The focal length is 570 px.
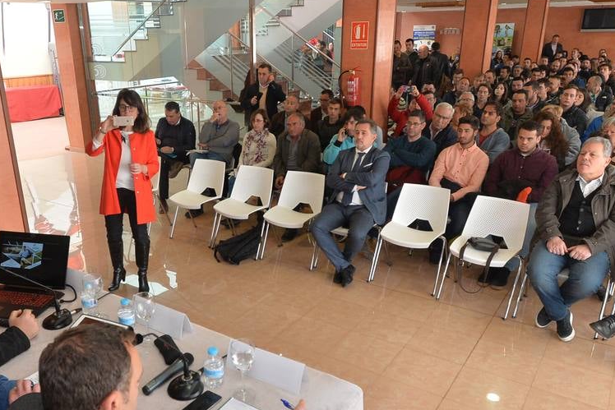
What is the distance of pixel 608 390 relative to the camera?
12.3ft

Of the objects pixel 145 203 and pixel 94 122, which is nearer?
pixel 145 203

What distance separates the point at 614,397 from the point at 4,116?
4.34 metres

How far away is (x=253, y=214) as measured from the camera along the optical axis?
702 centimetres

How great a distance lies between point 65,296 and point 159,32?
10.4 m

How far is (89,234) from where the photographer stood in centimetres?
640

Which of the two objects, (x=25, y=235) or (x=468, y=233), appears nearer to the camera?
(x=25, y=235)

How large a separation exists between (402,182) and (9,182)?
3.89 meters

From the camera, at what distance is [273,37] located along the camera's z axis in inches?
505

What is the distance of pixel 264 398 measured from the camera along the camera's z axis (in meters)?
2.16

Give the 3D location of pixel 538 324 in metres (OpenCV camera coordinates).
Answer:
(1.79, 0.95, 4.55)

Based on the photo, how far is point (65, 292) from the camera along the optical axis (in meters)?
3.11

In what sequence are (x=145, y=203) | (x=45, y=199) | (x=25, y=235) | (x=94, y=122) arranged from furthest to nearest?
(x=94, y=122)
(x=45, y=199)
(x=145, y=203)
(x=25, y=235)

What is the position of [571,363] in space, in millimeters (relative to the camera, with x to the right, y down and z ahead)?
(1832, 1119, 4052)

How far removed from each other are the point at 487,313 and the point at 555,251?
0.76 metres

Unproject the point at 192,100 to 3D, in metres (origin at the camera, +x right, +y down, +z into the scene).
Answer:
(-2.14, -1.91, 10.51)

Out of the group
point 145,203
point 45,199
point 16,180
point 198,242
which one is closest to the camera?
point 16,180

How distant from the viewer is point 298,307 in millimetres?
4746

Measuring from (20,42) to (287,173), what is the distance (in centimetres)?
1377

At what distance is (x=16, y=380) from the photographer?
223 cm

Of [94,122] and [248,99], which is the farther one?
[94,122]

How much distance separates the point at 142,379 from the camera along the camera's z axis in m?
2.27

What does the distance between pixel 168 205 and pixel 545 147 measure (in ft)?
15.2
